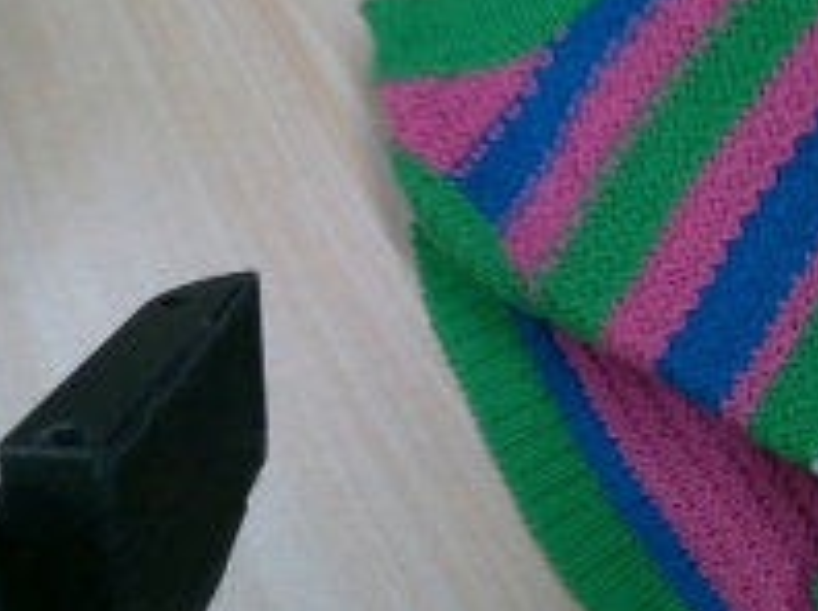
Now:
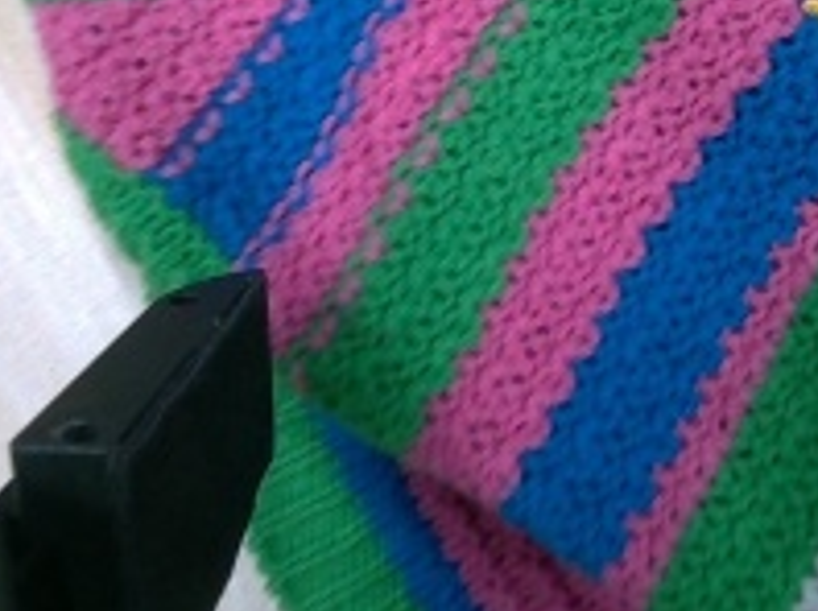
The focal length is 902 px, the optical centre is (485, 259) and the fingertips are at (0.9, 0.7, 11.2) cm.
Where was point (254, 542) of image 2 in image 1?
[481, 423]
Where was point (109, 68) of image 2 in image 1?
[425, 116]
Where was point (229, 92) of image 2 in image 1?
[491, 134]
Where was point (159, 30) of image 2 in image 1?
[452, 97]
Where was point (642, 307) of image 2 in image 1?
[740, 260]
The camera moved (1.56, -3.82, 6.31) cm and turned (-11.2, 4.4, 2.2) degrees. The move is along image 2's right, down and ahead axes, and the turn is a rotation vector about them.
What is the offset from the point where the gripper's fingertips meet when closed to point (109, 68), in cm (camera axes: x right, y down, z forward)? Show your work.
In image 1: (425, 116)
Lens distortion: small
Corrected for the turn = (425, 116) rotated by (11.2, -4.4, -2.2) degrees = (340, -71)
Shift in x = 340 − 109 = 231 px
Pixels from centre = 340 − 485 = -145 px
Depth = (focal length × move right − pixels from centre × move ahead) / shift = (902 × 1.56 − (-145) × 6.31) / 231 = (1407.12 − (-914.95)) / 231 = 2322.07 / 231 = 10.1 cm
Right of the camera = (x − centre x) × depth / focal length = (109 − 485) × 10.1 / 902 = -4.2 cm
Down from the camera = (y − centre y) × depth / focal length = (68 − 259) × 10.1 / 902 = -2.1 cm
From the fingertips = (right, down, depth) − fingertips = (-4.2, -2.1, 10.1) − (0.9, 0.7, 11.2) = (-5.1, -2.8, -1.1) cm
Between the fingers? no
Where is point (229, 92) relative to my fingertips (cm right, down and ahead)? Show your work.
In image 1: (491, 134)
Lens distortion: small
Corrected for the turn = (491, 134) rotated by (11.2, -4.4, -2.2) degrees = (411, -53)
Shift in x = 411 − 229 = 182 px
Pixels from centre = 411 − 485 = -74 px
Depth = (focal length × move right − pixels from centre × move ahead) / shift = (902 × 1.56 − (-74) × 6.31) / 182 = (1407.12 − (-466.94)) / 182 = 1874.06 / 182 = 10.3 cm
Right of the camera = (x − centre x) × depth / focal length = (229 − 485) × 10.3 / 902 = -2.9 cm
Down from the camera = (y − centre y) × depth / focal length = (92 − 259) × 10.3 / 902 = -1.9 cm
From the fingertips = (right, down, depth) − fingertips = (-2.9, -1.9, 10.3) − (0.9, 0.7, 11.2) = (-3.8, -2.6, -0.9) cm
Between the fingers? no
